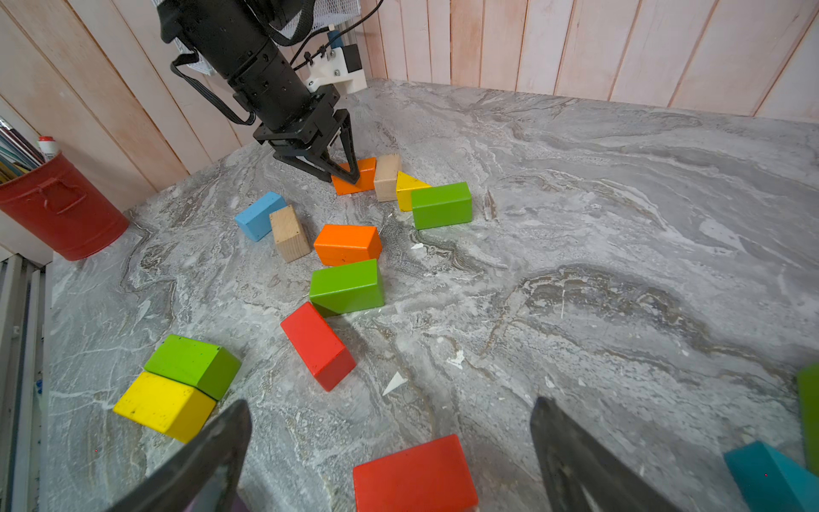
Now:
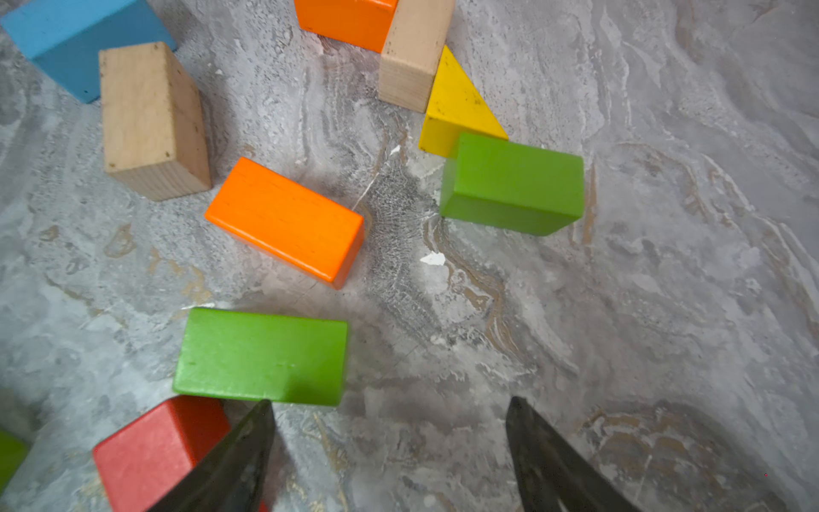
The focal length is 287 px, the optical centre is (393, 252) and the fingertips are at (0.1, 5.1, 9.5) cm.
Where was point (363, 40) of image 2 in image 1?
[367, 185]
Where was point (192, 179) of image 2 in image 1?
[304, 245]
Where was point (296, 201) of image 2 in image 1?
[348, 229]
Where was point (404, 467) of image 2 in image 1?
[422, 329]
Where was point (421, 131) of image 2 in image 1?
[399, 204]
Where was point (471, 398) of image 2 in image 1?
[451, 292]
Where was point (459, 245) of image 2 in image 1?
[428, 237]
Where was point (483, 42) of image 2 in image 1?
[422, 169]
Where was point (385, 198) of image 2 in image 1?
[389, 232]
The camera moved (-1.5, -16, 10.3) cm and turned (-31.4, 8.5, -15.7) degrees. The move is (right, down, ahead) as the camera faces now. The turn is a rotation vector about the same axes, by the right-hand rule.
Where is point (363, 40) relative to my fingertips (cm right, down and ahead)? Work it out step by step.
Same point in image 1: (367, 185)
Lens distortion: small
With the camera's turn undone = (367, 185) rotated by (31.4, -8.5, 15.7) degrees = (359, -48)
Shift in y = -48 - 40 = -88 px
Pixels from centre = -48 - 252 = -300 px
Depth = (focal length * move down - pixels from centre * move ahead) / shift = (287 * (-16) - (-300) * 10.3) / (-88) = (-4592 - (-3090)) / (-88) = -1502 / (-88) = 17.1 cm
Right of the camera ≈ -1.7 cm
Down from the camera ≈ -11.9 cm
Offset = (right, down, depth) - fingertips = (-1.7, -11.9, 17.1) - (0.1, 5.1, 9.5) = (-1.8, -17.0, 7.6) cm
Between the fingers? no
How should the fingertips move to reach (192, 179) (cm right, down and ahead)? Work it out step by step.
Same point in image 1: (304, 245)
Lens distortion: small
With the camera's turn undone = (304, 245) rotated by (31.4, -8.5, 15.7) degrees = (260, 20)
Shift in y = 20 - 179 = -159 px
Pixels from centre = 20 - 252 = -232 px
Depth = (focal length * move down - pixels from centre * move ahead) / shift = (287 * (-16) - (-232) * 10.3) / (-159) = (-4592 - (-2389.6)) / (-159) = -2202.4 / (-159) = 13.9 cm
Right of the camera ≈ -9.7 cm
Down from the camera ≈ -3.3 cm
Offset = (right, down, depth) - fingertips = (-9.7, -3.3, 13.9) - (0.1, 5.1, 9.5) = (-9.8, -8.4, 4.4) cm
Between the fingers? no
